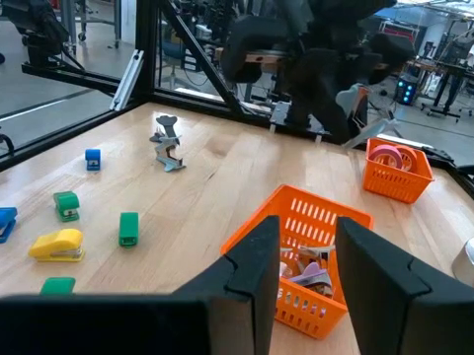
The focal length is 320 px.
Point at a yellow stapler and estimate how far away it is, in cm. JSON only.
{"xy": [55, 247], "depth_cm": 27.0}
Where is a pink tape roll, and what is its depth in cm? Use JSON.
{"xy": [384, 154], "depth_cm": 58.5}
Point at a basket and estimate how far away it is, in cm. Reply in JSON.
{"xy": [393, 182], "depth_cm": 52.6}
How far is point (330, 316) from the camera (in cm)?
24.2
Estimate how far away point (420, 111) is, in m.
4.008
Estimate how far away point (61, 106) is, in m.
2.417
